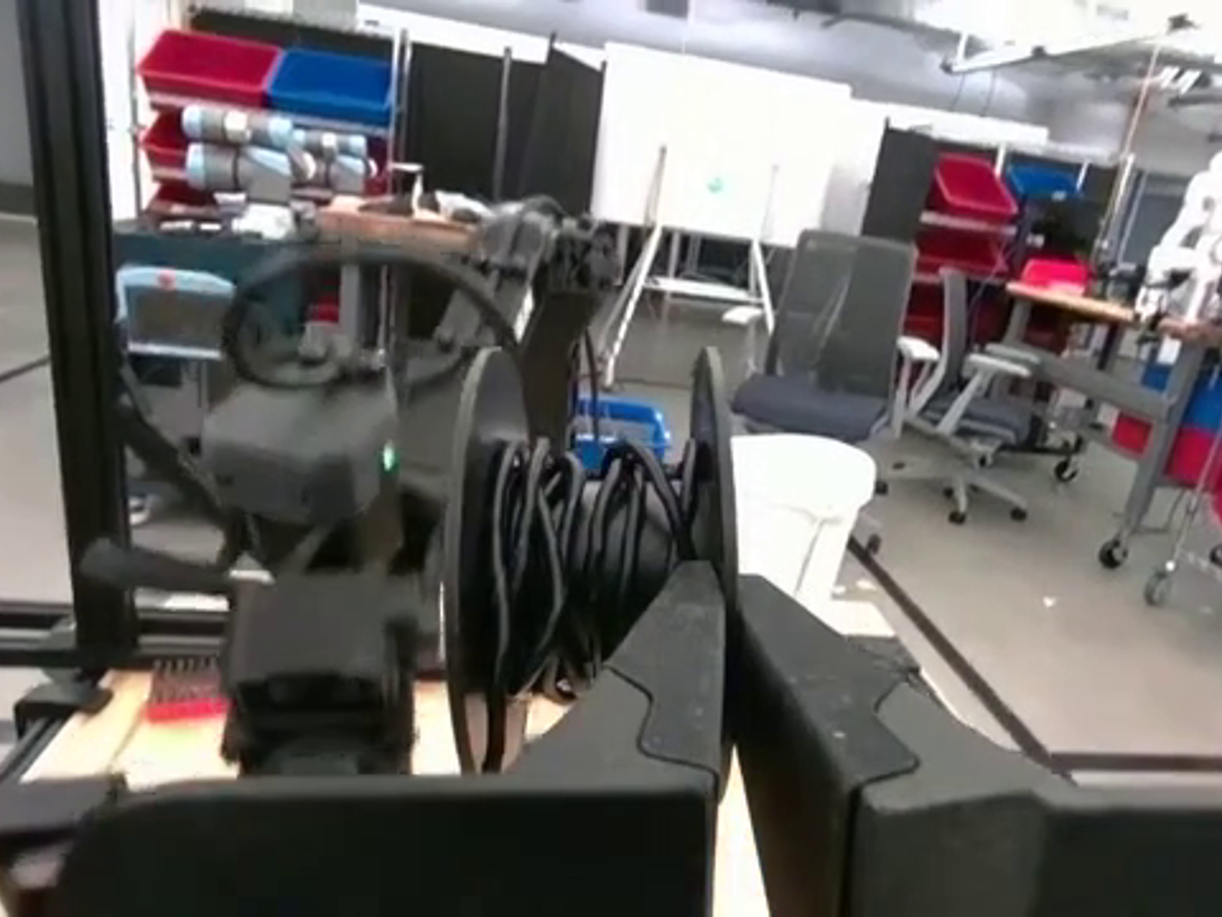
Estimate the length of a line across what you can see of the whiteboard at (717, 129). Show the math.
Physical size ≈ 92.6 cm
Edge pixels: (700, 234), (729, 65)
Size in the image = √((729 - 700)² + (234 - 65)²) = 171 px
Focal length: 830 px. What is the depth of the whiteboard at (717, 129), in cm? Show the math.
Depth = focal length · physical size / size in the image = 830 · 92.6 / 171 = 449.5 cm
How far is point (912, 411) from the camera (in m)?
3.26
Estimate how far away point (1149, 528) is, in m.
3.43
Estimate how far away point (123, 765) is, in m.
0.58
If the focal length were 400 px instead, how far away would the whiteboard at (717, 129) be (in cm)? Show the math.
Depth = focal length · physical size / size in the image = 400 · 92.6 / 171 = 216.6 cm
